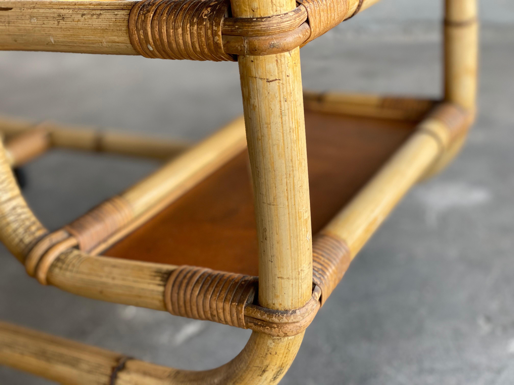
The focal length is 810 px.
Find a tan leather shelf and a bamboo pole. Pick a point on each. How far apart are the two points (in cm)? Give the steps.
Tan leather shelf: pixel (231, 195), depth ~ 79.7 cm
Bamboo pole: pixel (390, 184), depth ~ 69.9 cm
Difference across the image ~ 14.1 cm
Depth difference = 79.7 - 69.9 = 9.8 cm
Distance = sqrt(difference across the image**2 + depth difference**2) = sqrt(14.1**2 + 9.8**2) = 17.2 cm
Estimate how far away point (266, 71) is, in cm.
47.9
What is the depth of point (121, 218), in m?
0.723
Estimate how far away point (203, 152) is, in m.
0.836
